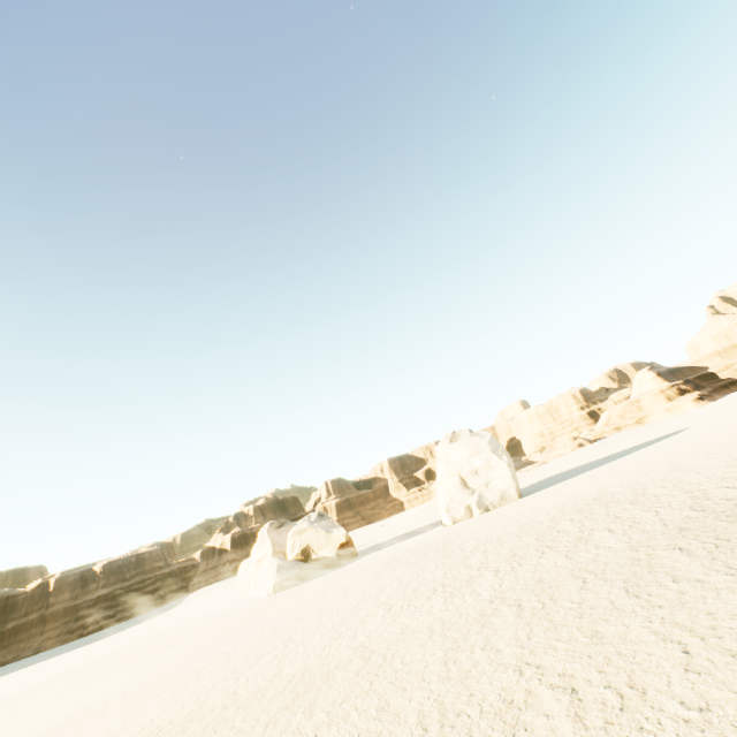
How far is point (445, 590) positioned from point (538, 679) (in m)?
6.91

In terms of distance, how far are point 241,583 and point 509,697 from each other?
42914mm

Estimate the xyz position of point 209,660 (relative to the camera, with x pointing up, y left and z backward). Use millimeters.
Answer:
(-11598, 6337, -14641)

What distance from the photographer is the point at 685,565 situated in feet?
23.5

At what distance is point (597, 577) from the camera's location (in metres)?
8.22

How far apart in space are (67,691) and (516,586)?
2592 cm

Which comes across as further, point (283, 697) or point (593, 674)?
point (283, 697)

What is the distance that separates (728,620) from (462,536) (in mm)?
17590

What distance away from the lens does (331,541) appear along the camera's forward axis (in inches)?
1230

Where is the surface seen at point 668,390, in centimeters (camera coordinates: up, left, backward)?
(-386, -5151, -6328)

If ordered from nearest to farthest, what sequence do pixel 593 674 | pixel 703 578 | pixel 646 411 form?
pixel 593 674 → pixel 703 578 → pixel 646 411

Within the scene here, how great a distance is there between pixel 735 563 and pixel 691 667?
3.29m

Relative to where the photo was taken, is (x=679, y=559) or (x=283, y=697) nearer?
(x=679, y=559)

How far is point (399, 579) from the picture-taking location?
16078 mm

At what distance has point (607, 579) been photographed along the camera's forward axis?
7.89m

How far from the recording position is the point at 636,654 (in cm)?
510

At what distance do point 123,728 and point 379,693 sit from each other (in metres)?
8.94

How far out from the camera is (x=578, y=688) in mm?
4875

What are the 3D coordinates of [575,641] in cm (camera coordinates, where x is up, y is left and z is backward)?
(-445, -336, -599)

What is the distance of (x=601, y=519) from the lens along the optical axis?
42.8 feet

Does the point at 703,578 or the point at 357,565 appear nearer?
the point at 703,578

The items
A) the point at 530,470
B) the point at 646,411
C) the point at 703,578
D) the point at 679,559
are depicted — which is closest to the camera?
the point at 703,578

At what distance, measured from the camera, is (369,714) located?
20.3 feet
